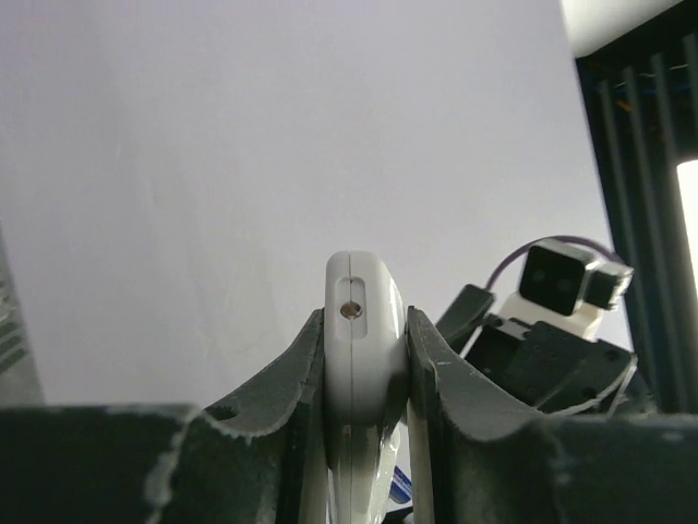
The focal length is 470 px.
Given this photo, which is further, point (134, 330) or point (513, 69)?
point (513, 69)

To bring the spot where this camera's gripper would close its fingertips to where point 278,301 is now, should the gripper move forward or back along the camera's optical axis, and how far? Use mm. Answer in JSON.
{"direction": "forward", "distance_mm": 578}

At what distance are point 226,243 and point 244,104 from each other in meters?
0.213

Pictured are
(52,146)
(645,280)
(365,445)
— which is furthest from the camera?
(645,280)

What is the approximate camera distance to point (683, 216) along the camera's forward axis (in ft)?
7.172

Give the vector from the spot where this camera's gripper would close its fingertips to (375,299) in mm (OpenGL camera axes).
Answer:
(0, 10, 33)

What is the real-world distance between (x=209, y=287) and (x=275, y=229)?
0.129 m

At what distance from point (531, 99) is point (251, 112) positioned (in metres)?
0.492

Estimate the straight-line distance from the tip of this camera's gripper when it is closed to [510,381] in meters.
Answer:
0.159

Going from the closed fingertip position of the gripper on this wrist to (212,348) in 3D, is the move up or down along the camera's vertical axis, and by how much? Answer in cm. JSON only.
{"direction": "down", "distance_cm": 10.8}

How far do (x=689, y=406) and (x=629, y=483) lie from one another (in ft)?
10.043

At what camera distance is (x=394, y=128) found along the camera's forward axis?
769 millimetres

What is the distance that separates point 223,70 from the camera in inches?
28.04

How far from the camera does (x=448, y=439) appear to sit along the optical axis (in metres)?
0.068

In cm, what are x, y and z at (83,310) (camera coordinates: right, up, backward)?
(-36.5, -6.7, -66.7)

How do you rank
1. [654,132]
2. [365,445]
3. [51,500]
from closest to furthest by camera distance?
[51,500], [365,445], [654,132]

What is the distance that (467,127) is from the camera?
0.797 meters

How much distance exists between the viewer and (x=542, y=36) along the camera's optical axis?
82.8 cm

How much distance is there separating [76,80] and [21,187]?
165 mm

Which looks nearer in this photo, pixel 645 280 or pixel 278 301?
pixel 278 301

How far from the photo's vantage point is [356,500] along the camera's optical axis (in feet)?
0.358

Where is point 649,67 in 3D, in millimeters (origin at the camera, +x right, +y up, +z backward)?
(1417, 919, -2112)

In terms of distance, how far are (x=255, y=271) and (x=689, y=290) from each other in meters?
2.495

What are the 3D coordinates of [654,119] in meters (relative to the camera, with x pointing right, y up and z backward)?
(1.497, 0.697, -2.192)

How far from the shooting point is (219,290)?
70.8 centimetres

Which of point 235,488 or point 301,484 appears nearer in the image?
point 235,488

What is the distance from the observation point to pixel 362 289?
0.118 metres
